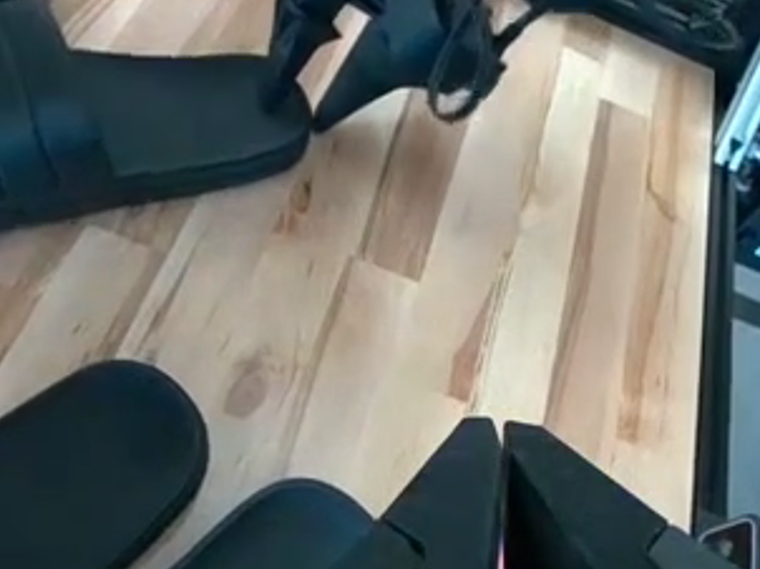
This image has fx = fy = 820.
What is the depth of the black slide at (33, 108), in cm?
39.9
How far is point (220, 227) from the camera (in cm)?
45.3
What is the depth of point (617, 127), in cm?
60.5
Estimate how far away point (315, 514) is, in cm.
35.9
